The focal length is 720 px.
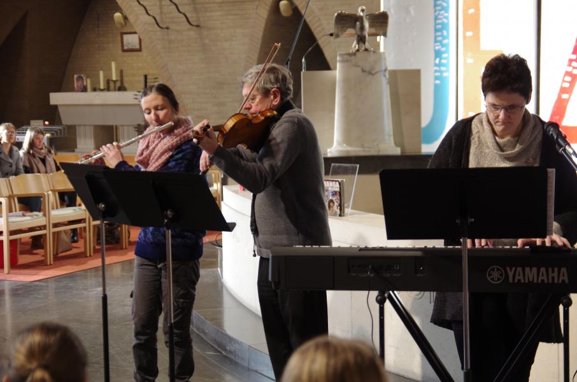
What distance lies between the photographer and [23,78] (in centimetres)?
1688

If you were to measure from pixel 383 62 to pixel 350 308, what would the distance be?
10.2 feet

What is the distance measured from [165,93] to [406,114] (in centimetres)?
404

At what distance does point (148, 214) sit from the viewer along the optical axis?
2.70m

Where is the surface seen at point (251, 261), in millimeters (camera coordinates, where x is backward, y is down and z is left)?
(-5020, 489, 259)

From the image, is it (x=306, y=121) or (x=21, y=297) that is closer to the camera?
(x=306, y=121)

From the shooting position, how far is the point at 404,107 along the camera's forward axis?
683 cm

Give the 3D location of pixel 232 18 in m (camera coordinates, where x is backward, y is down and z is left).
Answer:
(-13.19, -3.16, 1.02)

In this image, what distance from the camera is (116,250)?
8.32 metres

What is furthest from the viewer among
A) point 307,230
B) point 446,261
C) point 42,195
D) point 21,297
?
point 42,195

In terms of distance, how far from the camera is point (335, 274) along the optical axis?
2205 mm

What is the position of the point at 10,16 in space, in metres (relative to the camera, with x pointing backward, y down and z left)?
(-16.14, -3.89, 6.21)

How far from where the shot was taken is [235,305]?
522cm

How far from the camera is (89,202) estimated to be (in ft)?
9.83

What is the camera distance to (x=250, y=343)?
4273 millimetres

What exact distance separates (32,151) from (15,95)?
9.25 m

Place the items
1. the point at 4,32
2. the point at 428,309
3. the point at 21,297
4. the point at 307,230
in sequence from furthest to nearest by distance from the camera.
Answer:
the point at 4,32 → the point at 21,297 → the point at 428,309 → the point at 307,230

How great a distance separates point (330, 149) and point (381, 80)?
0.78 metres

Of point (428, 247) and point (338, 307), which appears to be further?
point (338, 307)

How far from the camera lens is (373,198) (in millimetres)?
6352

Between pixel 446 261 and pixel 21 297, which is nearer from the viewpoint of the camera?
pixel 446 261

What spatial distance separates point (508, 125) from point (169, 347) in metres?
1.53

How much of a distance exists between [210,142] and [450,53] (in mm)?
5695
